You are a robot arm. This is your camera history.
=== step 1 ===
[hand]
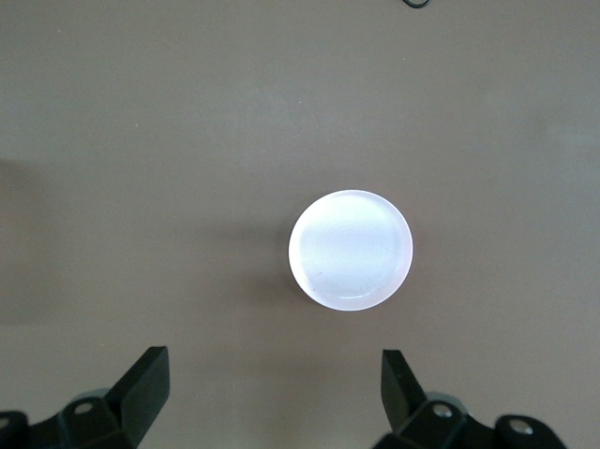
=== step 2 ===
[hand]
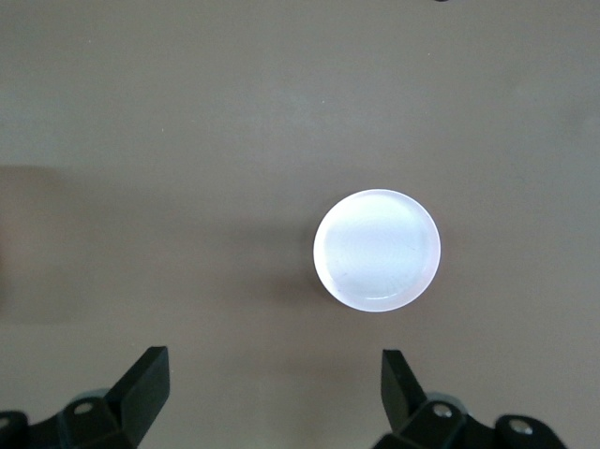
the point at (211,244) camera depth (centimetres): 56.1
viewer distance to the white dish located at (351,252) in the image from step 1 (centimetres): 55.5
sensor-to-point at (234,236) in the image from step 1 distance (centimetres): 55.3
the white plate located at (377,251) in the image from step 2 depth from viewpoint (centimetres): 54.7
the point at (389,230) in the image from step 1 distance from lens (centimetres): 54.8
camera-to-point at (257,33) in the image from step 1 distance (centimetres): 50.9
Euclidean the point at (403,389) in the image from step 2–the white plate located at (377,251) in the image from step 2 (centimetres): 43.8
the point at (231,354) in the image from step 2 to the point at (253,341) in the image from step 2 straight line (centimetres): 4.5
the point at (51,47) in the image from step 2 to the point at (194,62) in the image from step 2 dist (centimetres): 21.4
